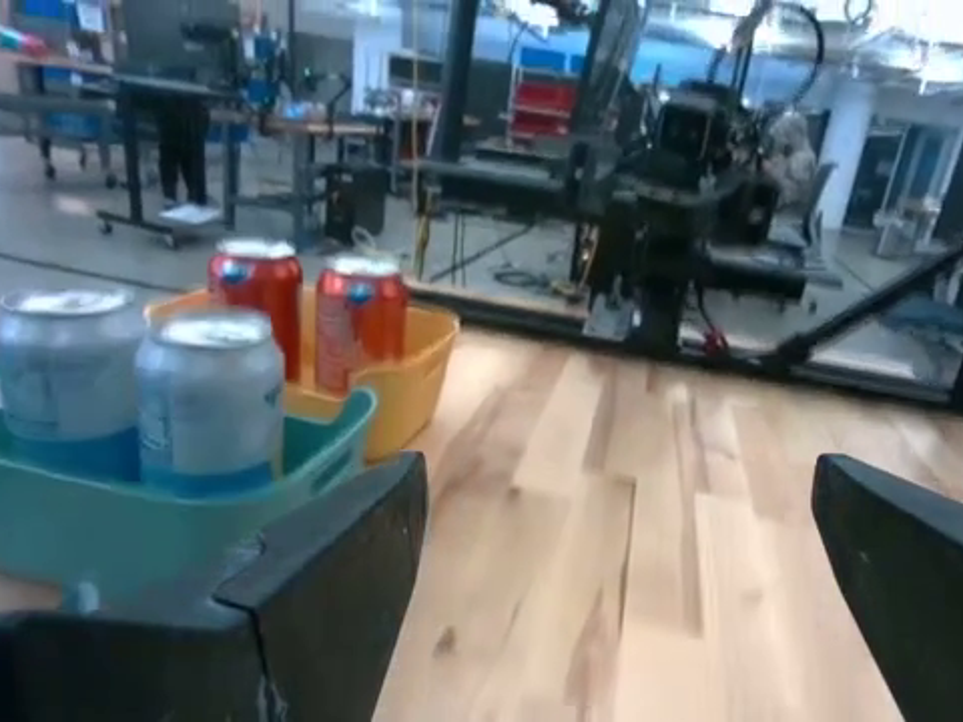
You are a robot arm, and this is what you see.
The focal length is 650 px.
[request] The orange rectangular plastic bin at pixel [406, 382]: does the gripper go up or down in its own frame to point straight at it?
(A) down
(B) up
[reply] (A)
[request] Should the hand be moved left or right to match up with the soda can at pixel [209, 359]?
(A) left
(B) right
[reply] (A)
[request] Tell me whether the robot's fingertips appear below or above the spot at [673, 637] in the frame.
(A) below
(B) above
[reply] (B)
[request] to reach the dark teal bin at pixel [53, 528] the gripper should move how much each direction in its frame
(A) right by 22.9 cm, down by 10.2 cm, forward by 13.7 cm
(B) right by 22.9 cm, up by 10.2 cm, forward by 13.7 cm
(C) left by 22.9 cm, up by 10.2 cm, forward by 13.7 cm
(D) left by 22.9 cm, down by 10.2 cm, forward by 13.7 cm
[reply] (D)
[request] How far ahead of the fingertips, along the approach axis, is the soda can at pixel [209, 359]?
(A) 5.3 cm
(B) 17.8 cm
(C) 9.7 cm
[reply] (B)
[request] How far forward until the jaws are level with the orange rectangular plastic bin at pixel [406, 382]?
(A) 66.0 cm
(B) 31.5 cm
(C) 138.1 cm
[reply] (B)
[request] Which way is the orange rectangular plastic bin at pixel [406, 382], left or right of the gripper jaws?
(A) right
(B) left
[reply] (B)
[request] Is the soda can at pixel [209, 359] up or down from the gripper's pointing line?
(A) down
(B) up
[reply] (A)
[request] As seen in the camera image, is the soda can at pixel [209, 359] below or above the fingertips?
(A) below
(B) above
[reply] (B)
